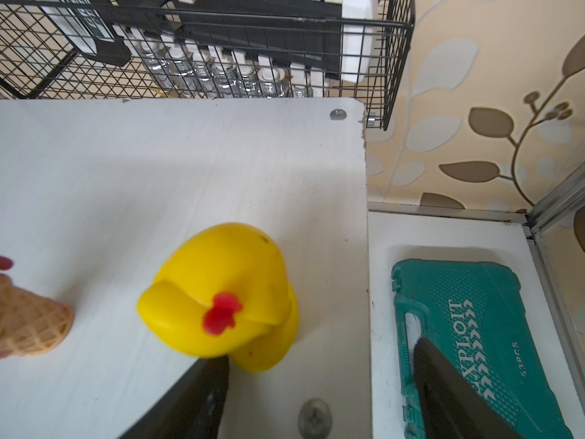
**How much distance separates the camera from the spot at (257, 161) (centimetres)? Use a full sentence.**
The spot at (257, 161) lies at roughly 15.8 centimeters from the camera.

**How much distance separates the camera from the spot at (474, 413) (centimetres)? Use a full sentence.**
The spot at (474, 413) lies at roughly 5.9 centimeters from the camera.

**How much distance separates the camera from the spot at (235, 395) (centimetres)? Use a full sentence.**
The spot at (235, 395) lies at roughly 9.7 centimeters from the camera.

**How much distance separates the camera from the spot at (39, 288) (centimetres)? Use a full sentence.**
The spot at (39, 288) lies at roughly 13.6 centimeters from the camera.

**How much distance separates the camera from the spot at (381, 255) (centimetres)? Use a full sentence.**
The spot at (381, 255) lies at roughly 47.5 centimeters from the camera.

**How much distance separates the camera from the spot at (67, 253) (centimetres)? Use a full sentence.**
The spot at (67, 253) lies at roughly 14.4 centimeters from the camera.

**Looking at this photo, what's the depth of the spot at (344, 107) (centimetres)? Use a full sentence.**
The spot at (344, 107) is at a depth of 17.3 centimeters.

